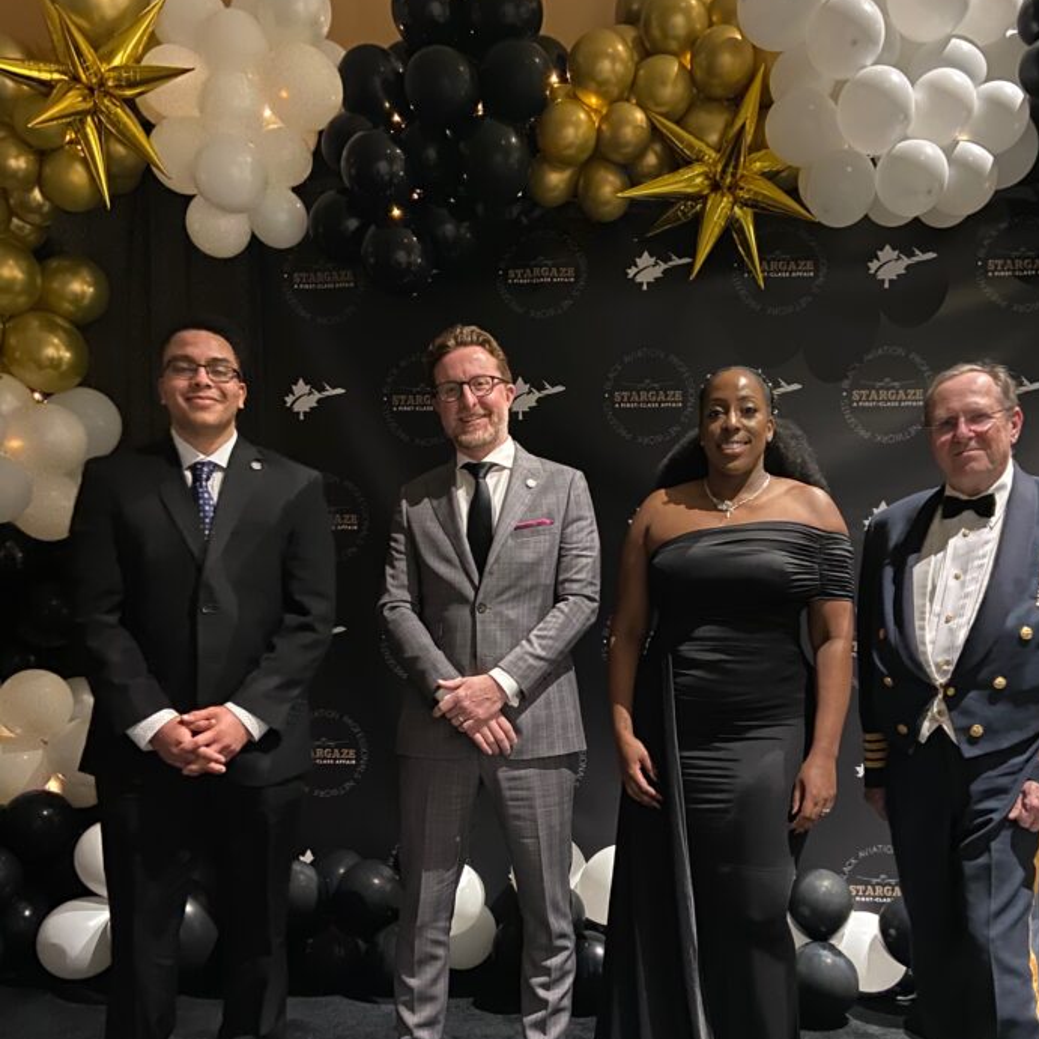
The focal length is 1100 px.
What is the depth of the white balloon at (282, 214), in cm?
382.2
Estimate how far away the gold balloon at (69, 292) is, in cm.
398.4
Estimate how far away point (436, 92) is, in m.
3.445
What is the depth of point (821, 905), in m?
3.773
